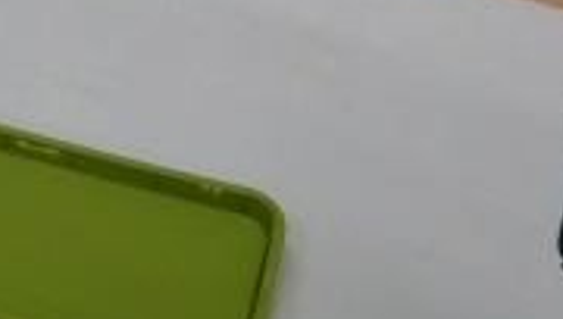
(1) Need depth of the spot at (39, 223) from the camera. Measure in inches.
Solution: Close to 9.0 in.
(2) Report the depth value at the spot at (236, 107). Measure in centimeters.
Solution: About 29.6 cm from the camera.
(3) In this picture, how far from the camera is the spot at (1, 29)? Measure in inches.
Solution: 12.4 in, roughly.
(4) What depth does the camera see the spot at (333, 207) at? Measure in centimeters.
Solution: It's 26.0 cm away.
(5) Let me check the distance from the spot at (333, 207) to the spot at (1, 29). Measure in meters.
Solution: Roughly 0.183 m.
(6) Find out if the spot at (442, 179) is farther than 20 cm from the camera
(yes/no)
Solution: Yes.
